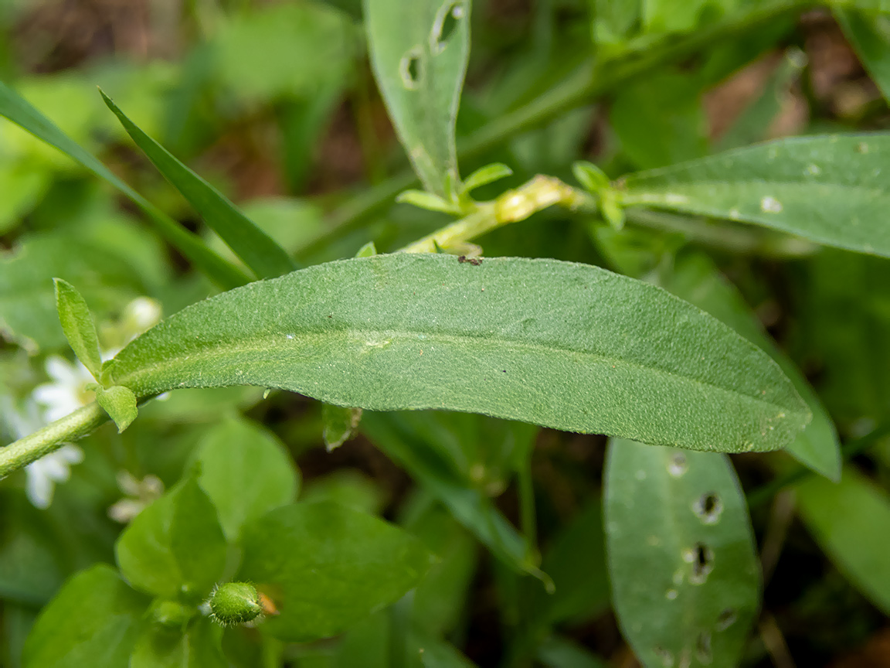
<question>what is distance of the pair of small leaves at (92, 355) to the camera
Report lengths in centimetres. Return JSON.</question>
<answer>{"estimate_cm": 8.5}</answer>
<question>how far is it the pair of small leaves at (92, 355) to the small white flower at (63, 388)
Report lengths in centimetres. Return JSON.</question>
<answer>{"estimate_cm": 3.2}</answer>
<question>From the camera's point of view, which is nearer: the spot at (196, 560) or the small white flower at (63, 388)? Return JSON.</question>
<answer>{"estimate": "spot at (196, 560)"}</answer>
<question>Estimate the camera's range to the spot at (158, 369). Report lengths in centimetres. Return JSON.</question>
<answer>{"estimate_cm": 8.3}</answer>
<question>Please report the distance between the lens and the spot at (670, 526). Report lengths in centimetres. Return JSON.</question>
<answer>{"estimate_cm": 10.6}</answer>
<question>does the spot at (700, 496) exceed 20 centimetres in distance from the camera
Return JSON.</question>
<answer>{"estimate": false}</answer>
